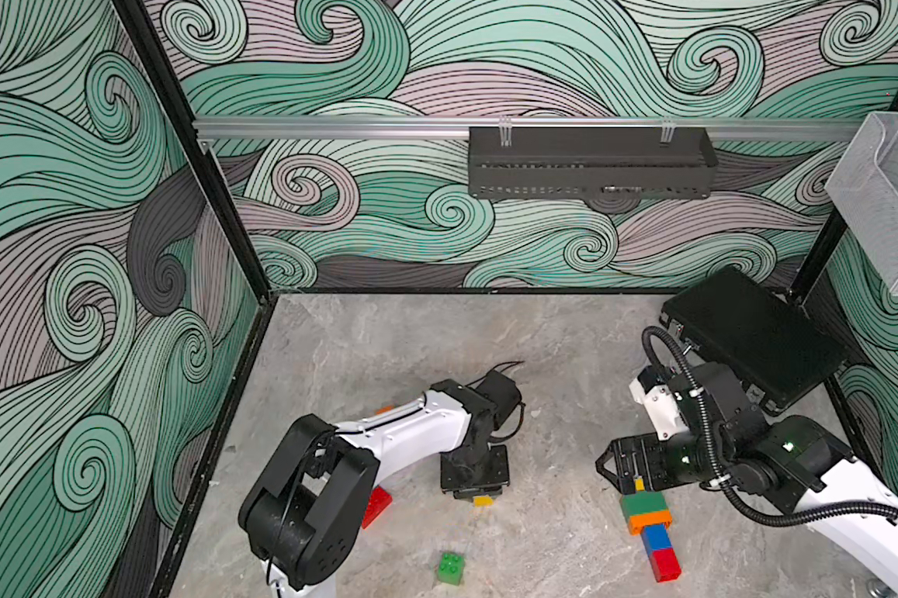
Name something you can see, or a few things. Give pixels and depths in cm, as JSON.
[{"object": "green square lego brick", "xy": [451, 565], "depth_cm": 82.4}, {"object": "blue square lego brick", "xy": [655, 536], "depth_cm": 87.3}, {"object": "red square lego brick", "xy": [666, 568], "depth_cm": 83.3}, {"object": "orange long lego brick", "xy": [636, 523], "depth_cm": 88.2}]
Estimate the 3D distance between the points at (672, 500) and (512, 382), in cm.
36.2
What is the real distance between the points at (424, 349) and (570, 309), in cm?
32.6
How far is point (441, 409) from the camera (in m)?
0.65
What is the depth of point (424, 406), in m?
0.63
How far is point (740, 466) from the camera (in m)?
0.53
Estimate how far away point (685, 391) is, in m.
0.58
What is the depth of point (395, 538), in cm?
89.4
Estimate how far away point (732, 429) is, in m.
0.56
